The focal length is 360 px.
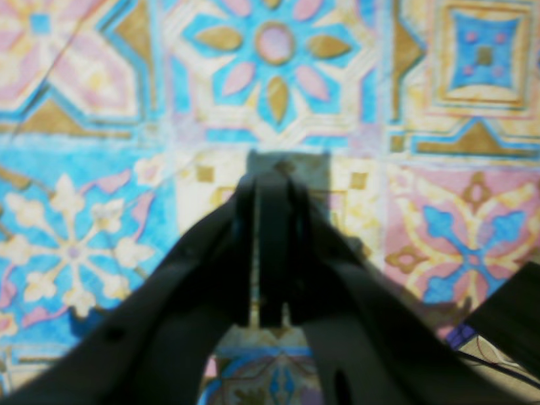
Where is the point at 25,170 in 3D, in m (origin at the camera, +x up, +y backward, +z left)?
(0.013, -0.149, 0.102)

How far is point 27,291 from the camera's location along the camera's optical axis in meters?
0.15

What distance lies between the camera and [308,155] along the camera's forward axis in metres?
0.16

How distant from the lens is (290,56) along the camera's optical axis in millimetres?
153

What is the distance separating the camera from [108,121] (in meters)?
0.15

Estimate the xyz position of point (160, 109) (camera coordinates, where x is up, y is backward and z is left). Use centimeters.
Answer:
(3.9, -15.1, 4.6)

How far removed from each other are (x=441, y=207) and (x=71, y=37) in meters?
0.17

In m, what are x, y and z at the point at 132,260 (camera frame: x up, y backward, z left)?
(-0.026, -0.158, 0.061)

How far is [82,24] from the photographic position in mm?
144

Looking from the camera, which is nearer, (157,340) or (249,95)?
(157,340)

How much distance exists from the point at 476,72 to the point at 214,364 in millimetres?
181

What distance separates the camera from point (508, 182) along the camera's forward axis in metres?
0.17

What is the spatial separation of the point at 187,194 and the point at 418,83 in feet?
0.37

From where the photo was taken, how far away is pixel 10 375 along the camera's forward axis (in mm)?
159

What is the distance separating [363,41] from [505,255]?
0.399 ft

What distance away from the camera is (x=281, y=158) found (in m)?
0.16

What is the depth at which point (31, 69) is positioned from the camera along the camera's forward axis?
0.14m

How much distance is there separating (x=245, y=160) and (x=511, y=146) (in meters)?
0.12

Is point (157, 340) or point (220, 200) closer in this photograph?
point (157, 340)
